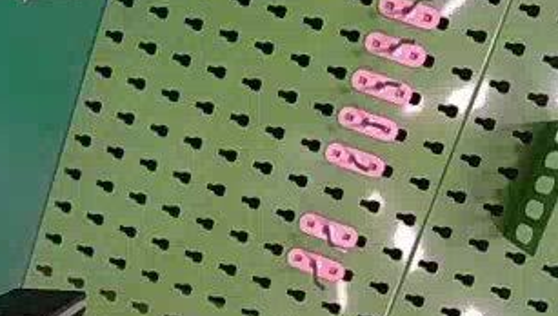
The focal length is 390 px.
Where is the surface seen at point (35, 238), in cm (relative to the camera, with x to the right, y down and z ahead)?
(-33.8, 11.2, 54.6)

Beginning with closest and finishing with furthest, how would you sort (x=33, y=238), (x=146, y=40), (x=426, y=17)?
(x=426, y=17) → (x=146, y=40) → (x=33, y=238)

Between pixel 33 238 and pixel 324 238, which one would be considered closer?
pixel 324 238

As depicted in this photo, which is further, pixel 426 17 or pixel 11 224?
pixel 11 224

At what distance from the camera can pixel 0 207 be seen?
479 mm

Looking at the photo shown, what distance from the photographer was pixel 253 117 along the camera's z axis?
495 mm

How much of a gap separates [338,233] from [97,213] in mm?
322

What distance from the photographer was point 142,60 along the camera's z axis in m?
0.498

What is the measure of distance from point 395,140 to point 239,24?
0.791ft

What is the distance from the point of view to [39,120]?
0.475m

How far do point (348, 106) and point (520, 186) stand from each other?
9.02 inches

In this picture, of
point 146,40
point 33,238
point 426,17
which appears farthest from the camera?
point 33,238

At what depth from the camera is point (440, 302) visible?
499 millimetres

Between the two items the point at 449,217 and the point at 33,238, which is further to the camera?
the point at 33,238

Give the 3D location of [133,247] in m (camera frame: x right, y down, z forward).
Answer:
(-0.195, 0.121, 0.532)

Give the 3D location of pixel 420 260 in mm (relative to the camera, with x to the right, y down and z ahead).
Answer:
(178, 128, 496)

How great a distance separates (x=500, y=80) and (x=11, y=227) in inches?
25.20

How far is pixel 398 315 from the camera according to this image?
1.661 feet

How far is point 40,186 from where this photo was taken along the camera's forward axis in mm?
522

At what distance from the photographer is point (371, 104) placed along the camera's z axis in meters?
0.479

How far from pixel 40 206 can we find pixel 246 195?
11.23 inches

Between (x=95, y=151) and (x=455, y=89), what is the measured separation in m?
0.464

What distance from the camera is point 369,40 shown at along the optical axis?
0.468 m
